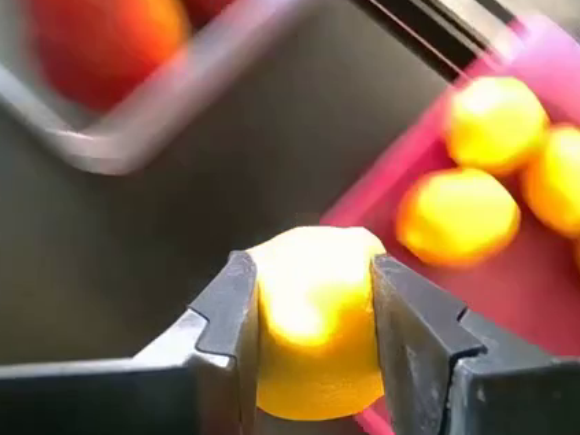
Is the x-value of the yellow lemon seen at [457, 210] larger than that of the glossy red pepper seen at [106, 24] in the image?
yes
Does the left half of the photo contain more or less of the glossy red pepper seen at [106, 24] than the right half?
more
